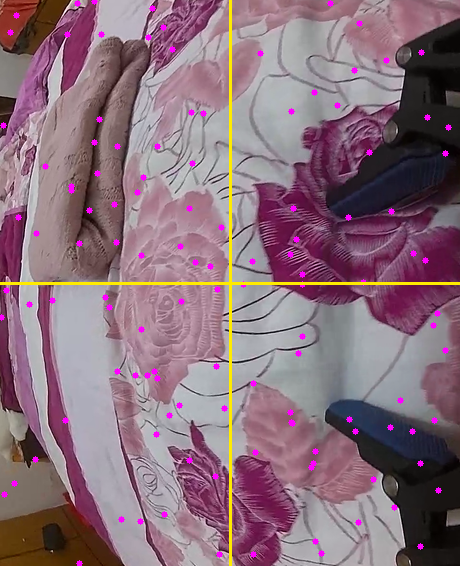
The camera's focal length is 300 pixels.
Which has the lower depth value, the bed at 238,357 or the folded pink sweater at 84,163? the bed
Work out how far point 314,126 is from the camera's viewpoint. 10.3 cm
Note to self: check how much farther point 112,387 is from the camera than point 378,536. 13.9 cm
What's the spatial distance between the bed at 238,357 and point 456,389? 8.8 cm
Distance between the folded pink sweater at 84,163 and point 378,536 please 29.0 cm
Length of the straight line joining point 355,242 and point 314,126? 5.0 cm
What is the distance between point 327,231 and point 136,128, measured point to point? 17.9 cm
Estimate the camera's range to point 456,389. 6.8 cm
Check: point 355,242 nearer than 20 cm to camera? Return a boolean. true
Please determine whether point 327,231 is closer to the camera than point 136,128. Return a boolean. true
